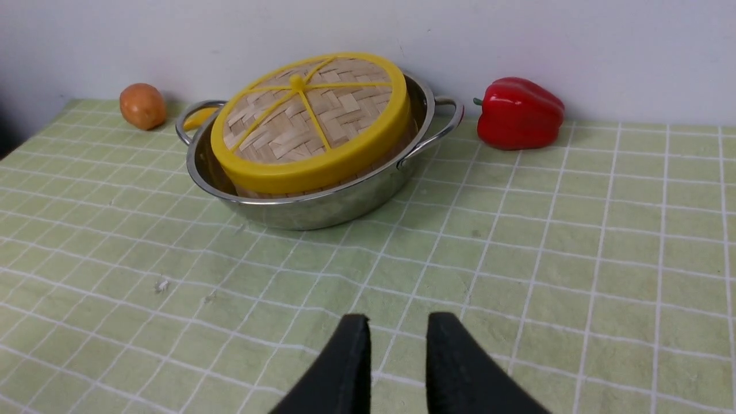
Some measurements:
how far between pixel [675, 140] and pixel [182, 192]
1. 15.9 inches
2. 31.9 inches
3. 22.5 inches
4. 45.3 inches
3
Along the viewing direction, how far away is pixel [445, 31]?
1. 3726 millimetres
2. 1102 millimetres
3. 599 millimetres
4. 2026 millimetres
3
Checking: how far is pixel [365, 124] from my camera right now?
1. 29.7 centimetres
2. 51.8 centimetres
2
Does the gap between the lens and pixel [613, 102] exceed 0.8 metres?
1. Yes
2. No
2
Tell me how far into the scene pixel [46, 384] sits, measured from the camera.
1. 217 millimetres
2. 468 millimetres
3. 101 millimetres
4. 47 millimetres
2
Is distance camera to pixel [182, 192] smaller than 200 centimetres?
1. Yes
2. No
1
